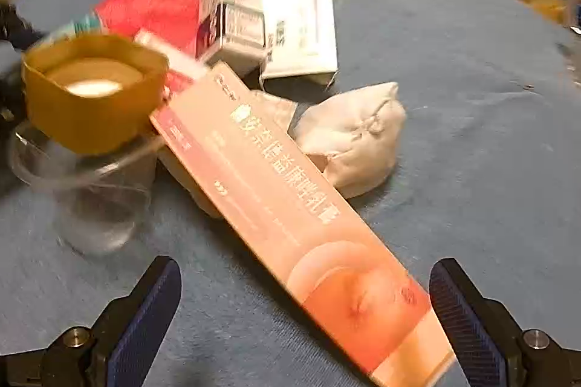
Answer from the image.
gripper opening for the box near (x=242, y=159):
47 mm.
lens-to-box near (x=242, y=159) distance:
169 mm.
